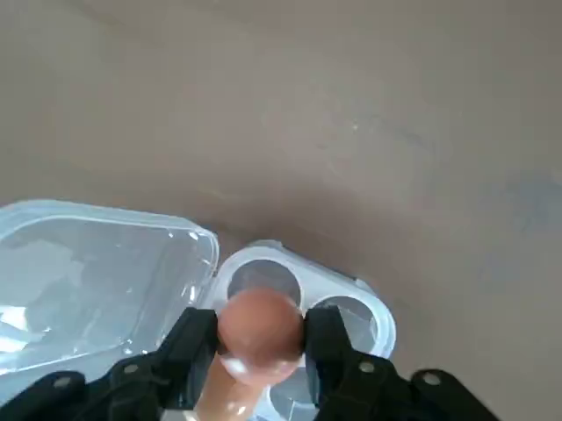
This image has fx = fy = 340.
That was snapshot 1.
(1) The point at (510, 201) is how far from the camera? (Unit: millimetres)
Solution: 202 millimeters.
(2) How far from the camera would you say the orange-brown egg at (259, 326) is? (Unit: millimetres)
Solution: 126 millimeters.
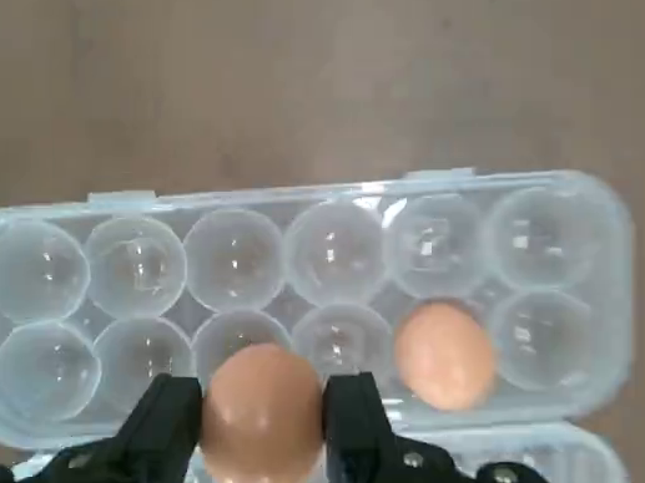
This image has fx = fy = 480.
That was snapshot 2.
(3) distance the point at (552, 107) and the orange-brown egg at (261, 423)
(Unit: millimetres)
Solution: 221 millimeters.
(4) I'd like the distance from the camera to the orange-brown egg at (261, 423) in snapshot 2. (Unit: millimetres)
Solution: 124 millimeters.
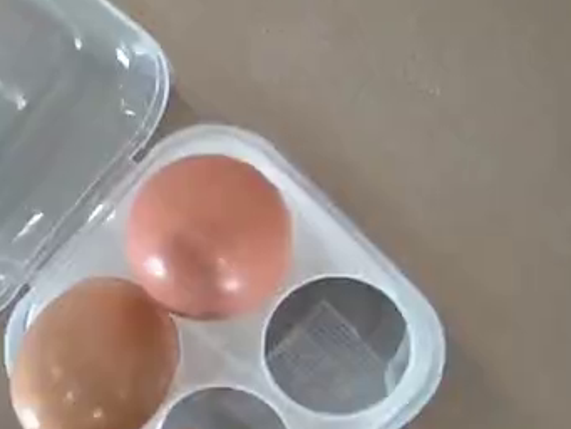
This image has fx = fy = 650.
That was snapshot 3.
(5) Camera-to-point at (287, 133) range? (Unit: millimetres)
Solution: 206 millimeters.
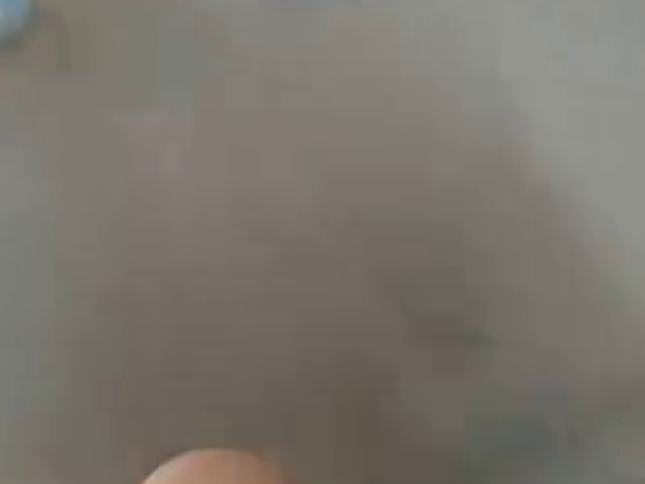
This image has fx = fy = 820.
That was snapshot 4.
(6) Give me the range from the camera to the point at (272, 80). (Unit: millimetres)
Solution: 318 millimeters.
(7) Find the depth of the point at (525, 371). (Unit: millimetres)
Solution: 313 millimeters.
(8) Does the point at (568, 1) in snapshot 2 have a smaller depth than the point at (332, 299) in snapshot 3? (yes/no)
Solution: No.
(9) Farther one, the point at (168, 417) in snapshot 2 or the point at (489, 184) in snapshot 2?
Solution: The point at (489, 184) in snapshot 2.
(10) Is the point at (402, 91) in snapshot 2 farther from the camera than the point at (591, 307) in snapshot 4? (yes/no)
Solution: No.
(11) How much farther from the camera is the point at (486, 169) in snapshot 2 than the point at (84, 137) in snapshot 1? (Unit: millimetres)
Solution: 41 millimeters.
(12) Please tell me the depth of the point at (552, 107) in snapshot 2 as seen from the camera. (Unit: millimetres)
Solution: 255 millimeters.
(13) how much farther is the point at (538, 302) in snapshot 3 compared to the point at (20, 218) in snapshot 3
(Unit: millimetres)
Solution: 34 millimeters.
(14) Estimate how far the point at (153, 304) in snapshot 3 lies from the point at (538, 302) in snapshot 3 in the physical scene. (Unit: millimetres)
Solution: 121 millimeters.
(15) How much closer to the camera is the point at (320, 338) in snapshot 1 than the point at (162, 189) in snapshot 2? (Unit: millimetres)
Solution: 131 millimeters.
